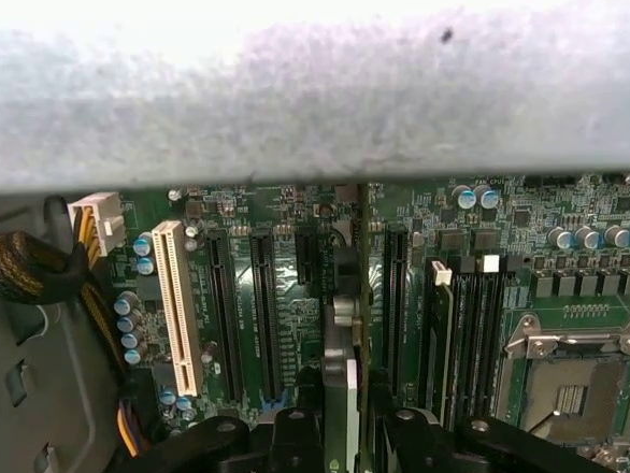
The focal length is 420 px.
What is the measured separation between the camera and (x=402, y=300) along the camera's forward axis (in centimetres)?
19.9

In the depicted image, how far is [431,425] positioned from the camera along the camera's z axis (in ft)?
0.32

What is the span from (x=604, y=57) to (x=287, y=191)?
0.16 meters

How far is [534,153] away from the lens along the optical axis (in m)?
0.04

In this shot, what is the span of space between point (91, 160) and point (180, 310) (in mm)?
169

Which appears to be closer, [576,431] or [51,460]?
[51,460]

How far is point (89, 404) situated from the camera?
195 millimetres

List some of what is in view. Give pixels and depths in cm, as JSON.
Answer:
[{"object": "gripped gpu", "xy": [342, 391], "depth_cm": 13.8}]

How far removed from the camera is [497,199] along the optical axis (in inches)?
7.22

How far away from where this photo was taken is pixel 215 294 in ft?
0.66

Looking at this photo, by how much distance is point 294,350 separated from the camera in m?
0.21

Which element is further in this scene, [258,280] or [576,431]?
[576,431]

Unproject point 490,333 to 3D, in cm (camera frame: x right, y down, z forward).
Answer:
(8.7, 4.8, 20.8)

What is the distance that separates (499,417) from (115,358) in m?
0.20

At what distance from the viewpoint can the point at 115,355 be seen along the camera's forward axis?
0.684 feet

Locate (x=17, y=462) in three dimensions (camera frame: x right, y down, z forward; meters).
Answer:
(-0.107, 0.082, 0.151)

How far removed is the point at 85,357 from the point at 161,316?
1.47 inches

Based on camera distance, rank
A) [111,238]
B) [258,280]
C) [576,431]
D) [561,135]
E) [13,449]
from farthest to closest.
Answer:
[576,431]
[258,280]
[111,238]
[13,449]
[561,135]
